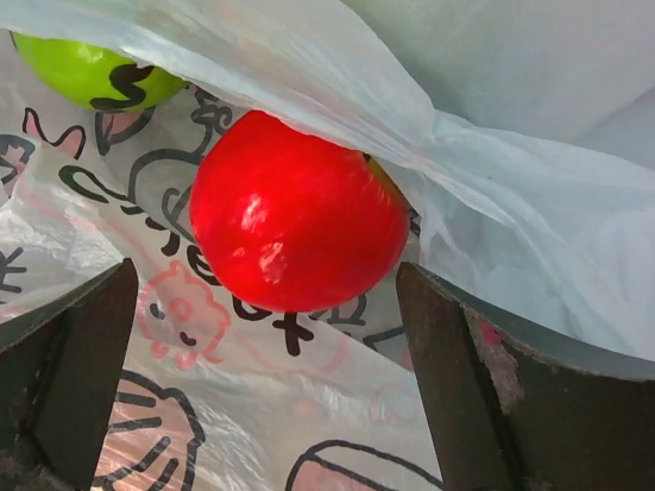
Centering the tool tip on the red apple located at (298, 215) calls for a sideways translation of 0.010 metres right.
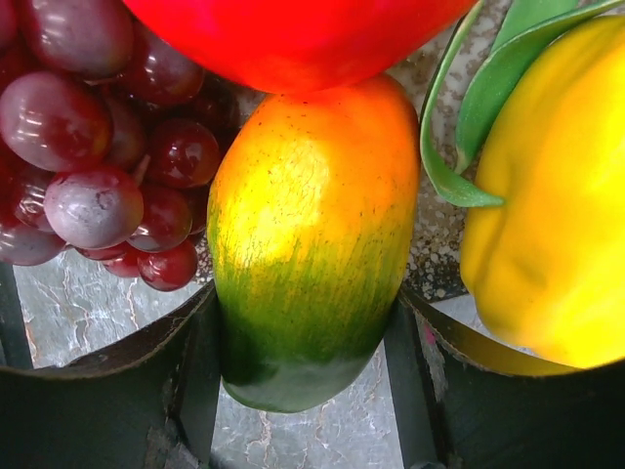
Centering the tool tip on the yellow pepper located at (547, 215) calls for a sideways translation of 0.057 metres right.
